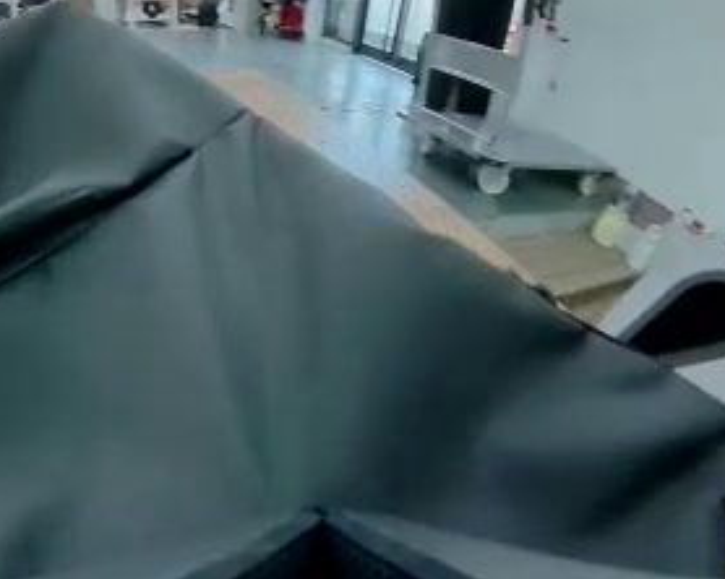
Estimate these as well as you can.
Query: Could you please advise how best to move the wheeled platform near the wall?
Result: Push it by its upright handle
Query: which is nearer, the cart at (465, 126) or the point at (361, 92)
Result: The cart at (465, 126)
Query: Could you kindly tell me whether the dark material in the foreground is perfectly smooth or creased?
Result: Creased
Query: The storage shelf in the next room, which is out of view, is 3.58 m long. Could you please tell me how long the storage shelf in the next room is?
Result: 3.58 m
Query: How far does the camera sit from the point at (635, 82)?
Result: ~180 cm
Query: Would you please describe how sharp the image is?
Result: The image is rather blurry and lacks fine detail.
